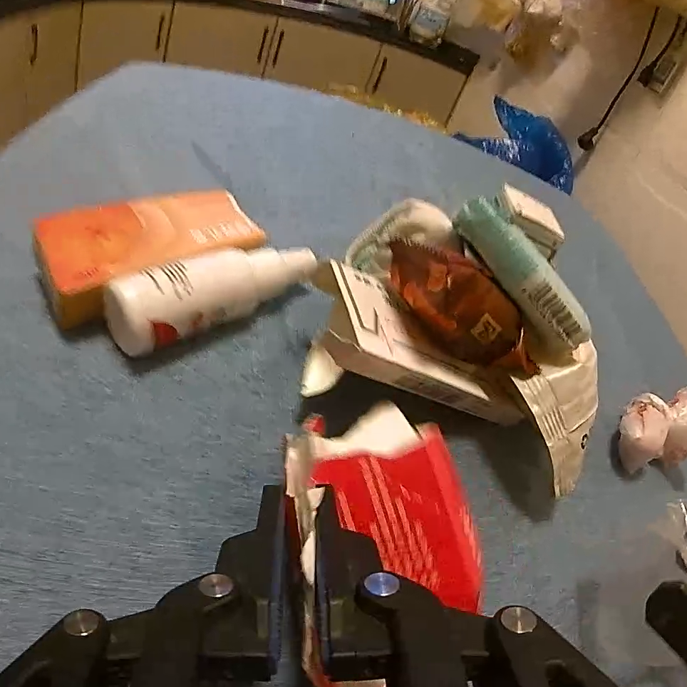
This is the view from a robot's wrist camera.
Which has the lower depth value, the red wrapper at (402, 515) or the orange box at (137, 237)?
red wrapper
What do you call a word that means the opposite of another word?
It's called an antonym.
Quick one: depth of the teal pack at (522, 266)? Report lengths in inches.
6.1
Looking at the picture, what's the actual width of the white spray bottle at (202, 294)? Report lengths in inches.
1.2
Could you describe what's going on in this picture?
A black gripper is holding a torn red and white packet over a blue-topped table. Further back are an orange box with a white bottle beside it, and a jumbled pile of small boxes, packets and a pale green tube. Light-coloured cabinets and a blue plastic bag can be seen beyond the table.
Range to the white spray bottle at (202, 294)? Report lengths in inches.
6.4
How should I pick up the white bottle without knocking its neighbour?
Grip it gently around the middle of its body and lift it straight up, away from the box beside it.
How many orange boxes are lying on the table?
There is one orange box on the table.
